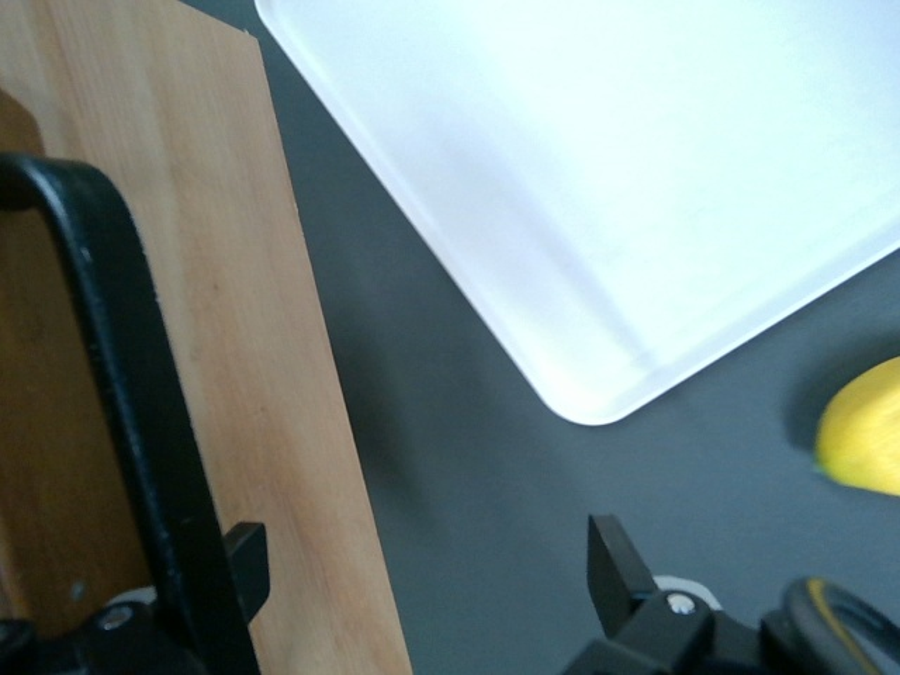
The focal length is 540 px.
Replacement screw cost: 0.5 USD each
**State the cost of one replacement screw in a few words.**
0.5 USD each

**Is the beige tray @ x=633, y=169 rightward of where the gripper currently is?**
yes

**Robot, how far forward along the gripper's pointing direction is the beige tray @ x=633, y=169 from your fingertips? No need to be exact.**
Around 0.17 m forward.

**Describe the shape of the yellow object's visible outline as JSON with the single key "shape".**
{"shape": "rounded"}

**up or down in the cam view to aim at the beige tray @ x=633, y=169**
Move up in the image.

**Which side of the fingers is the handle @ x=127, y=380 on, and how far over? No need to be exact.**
Maybe 0.05 m to the left.

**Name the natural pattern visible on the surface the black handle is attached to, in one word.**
Woodgrain

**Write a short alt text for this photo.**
Robot gripper above a tabletop workspace

